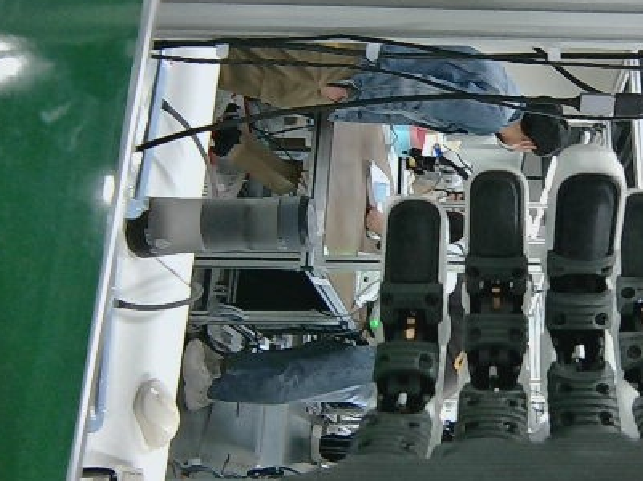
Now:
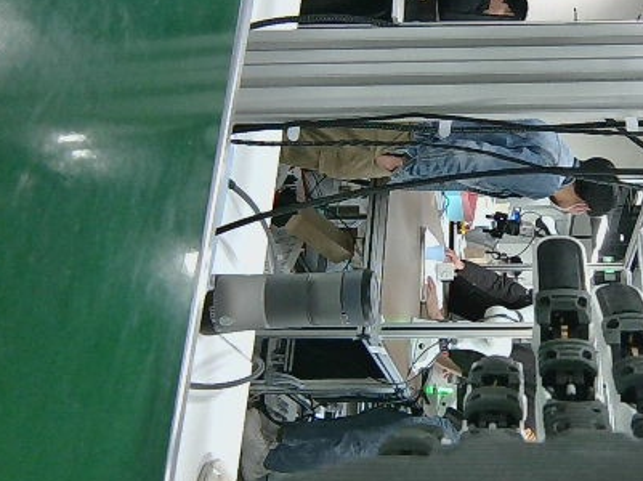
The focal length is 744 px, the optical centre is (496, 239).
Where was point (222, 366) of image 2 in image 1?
[159, 288]
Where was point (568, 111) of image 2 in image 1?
[493, 40]
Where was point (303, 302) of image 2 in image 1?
[240, 226]
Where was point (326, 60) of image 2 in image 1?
out of view
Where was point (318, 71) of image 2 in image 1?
out of view
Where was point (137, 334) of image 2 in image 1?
[56, 229]
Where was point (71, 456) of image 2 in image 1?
out of view
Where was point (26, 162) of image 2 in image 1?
out of view
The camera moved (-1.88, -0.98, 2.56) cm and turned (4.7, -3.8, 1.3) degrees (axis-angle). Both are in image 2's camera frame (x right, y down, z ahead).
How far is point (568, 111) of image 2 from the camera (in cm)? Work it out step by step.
Match in image 1: (493, 40)
Lens distortion: small
Without the rotation = (493, 40) rotated by (-4.7, 3.8, -1.3) degrees = (538, 103)
Disparity in x = 538 - 568 = -30 px
Pixels from centre = 538 - 496 = 42 px
Depth = (focal length * move right - pixels from centre * move ahead) / disparity = (744 * (-1.88) - 42 * 2.56) / (-30) = (-1398.72 - 107.52) / (-30) = -1506.24 / (-30) = 50.2 cm
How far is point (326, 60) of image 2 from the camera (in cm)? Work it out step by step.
Match in image 1: out of view, so can't triangulate
Depth ≈ 50.6 cm
